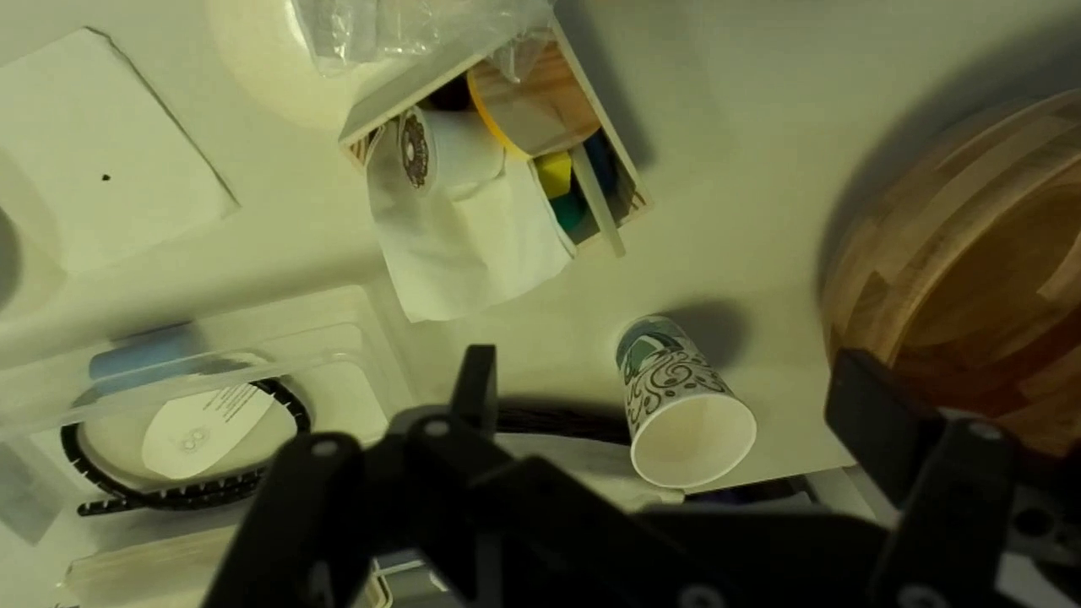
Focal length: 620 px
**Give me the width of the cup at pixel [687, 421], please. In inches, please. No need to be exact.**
I'd put it at 3 in.

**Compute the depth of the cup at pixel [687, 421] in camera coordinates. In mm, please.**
Roughly 450 mm.

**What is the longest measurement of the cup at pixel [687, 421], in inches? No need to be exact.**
That's around 5 in.

